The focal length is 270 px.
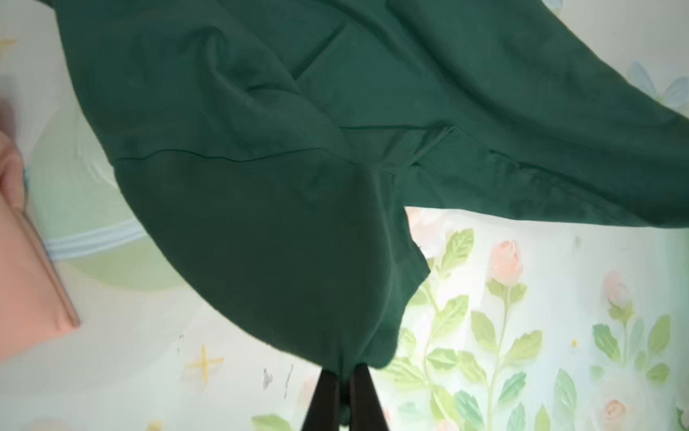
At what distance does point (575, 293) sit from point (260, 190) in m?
0.38

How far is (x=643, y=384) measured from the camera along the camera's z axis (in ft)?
1.09

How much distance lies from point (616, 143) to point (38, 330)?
1.971 ft

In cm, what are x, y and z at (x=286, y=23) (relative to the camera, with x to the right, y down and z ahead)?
(-5.9, -18.3, 27.7)

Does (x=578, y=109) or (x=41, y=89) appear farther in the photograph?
(x=578, y=109)

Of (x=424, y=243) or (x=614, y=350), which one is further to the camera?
(x=614, y=350)

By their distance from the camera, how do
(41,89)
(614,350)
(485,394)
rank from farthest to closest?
(614,350) > (485,394) > (41,89)

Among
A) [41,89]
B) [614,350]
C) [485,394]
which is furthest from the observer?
[614,350]

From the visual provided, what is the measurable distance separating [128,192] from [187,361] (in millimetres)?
154

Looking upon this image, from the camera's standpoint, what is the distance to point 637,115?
0.32 metres

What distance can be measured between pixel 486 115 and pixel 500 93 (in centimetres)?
2.5

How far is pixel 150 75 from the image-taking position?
0.25 meters

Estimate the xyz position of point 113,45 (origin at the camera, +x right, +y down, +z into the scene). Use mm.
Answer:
(-200, -138, 237)

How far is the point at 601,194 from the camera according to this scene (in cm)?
32.2

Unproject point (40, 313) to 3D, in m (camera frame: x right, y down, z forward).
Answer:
(-0.246, 0.075, 0.222)

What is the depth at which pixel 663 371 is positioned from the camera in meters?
0.34

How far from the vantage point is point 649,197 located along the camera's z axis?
32.2 centimetres

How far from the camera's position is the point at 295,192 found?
24.9cm

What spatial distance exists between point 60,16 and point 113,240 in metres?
0.18

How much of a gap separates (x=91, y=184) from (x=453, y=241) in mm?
361

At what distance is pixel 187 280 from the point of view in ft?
0.79

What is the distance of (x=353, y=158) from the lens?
10.72 inches

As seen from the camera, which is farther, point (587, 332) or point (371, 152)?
point (587, 332)
